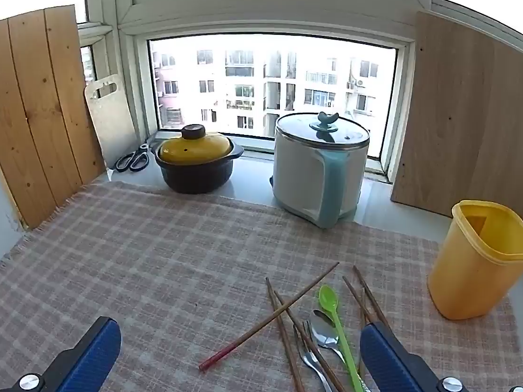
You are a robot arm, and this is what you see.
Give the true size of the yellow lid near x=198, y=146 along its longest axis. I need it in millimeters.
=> 141
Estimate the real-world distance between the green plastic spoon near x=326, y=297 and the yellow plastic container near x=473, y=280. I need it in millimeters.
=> 203
